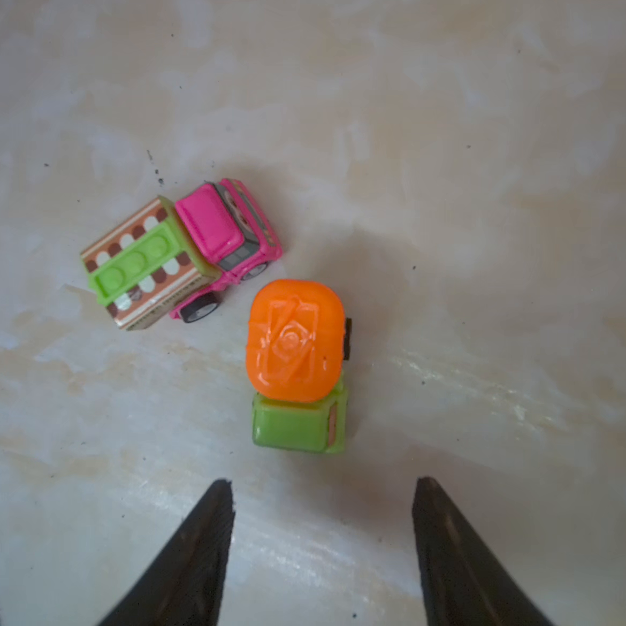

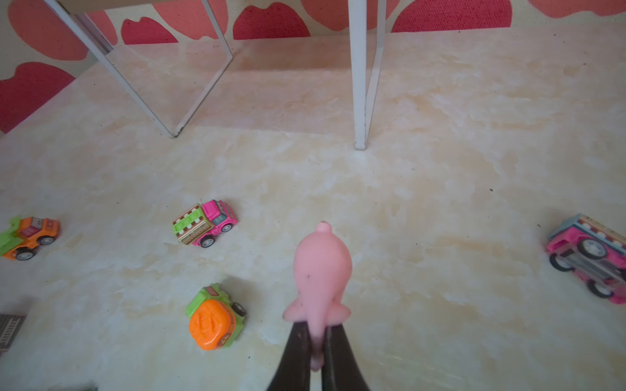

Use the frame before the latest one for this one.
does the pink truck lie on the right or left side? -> Left
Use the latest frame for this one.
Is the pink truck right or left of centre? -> Left
